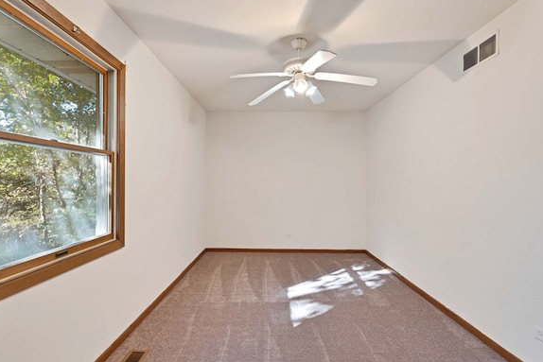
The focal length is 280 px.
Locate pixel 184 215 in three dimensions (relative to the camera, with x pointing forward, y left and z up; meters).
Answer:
(3.87, 1.22, -0.48)

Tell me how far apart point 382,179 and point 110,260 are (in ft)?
12.8

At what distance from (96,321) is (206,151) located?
3.64m

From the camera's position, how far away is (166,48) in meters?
2.66

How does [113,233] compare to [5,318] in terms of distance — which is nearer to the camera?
[5,318]

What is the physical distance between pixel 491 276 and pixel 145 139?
319 centimetres

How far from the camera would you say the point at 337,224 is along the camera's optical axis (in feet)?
17.1

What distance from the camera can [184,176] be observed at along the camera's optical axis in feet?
12.7

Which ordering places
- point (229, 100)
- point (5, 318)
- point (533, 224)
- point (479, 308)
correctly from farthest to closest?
1. point (229, 100)
2. point (479, 308)
3. point (533, 224)
4. point (5, 318)

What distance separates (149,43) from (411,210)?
344 cm

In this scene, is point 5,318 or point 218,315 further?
point 218,315

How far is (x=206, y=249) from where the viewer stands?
5100 mm

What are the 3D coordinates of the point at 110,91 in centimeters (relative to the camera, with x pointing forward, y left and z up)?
(214, 125, 70)

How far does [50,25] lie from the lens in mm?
1545

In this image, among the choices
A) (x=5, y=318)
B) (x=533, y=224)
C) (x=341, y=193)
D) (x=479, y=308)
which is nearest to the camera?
(x=5, y=318)

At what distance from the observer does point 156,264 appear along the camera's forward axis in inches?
114

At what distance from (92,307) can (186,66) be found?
248 centimetres

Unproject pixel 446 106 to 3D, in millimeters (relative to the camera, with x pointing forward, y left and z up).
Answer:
(2895, -1740, 745)

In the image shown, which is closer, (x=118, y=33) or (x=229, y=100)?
(x=118, y=33)

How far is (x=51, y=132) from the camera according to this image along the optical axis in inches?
63.0

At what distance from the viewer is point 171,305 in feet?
9.38

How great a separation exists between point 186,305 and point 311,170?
127 inches

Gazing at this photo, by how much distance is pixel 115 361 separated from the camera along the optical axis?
76.4 inches
